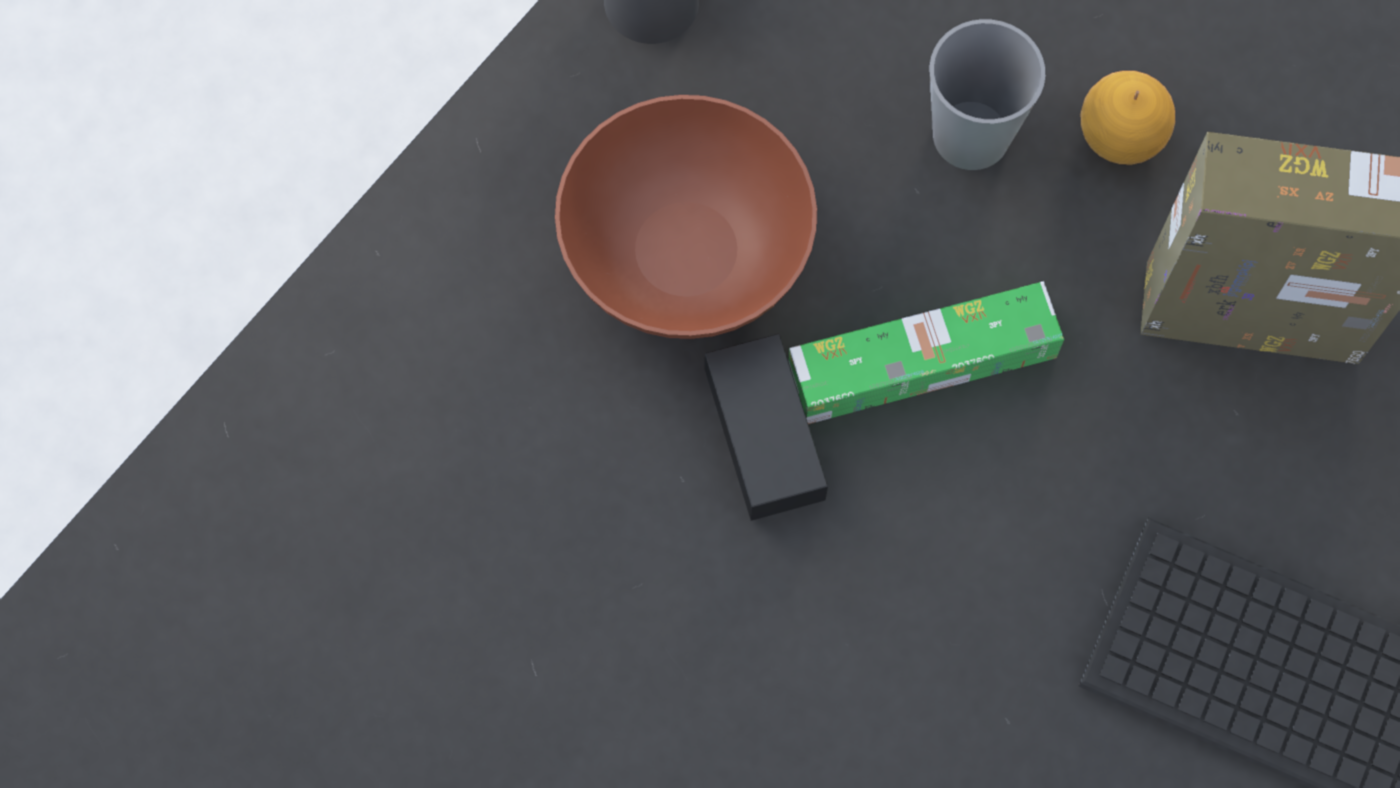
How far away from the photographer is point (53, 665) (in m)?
1.669

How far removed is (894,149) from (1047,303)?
17.7 centimetres

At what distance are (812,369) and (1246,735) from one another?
1.275 ft

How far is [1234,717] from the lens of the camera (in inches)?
64.77

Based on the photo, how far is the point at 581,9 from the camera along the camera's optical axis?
1.840 m

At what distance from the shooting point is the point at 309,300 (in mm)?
1760

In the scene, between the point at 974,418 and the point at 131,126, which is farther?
the point at 131,126

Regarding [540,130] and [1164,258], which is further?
[540,130]

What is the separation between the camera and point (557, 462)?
1.719 m

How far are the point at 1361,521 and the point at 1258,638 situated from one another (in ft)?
0.404

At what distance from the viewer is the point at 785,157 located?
1.737 meters

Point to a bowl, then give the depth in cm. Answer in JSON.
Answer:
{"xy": [686, 216], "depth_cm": 177.8}

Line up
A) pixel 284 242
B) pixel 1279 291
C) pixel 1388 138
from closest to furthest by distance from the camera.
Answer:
pixel 1279 291 < pixel 1388 138 < pixel 284 242

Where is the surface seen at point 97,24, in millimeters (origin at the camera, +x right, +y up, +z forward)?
(-723, 443, 2896)

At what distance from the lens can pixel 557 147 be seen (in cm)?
180.1

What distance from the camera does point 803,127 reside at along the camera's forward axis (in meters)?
1.807

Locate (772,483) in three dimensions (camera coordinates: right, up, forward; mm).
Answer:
(50, -62, 1677)

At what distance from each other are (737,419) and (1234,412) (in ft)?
1.180
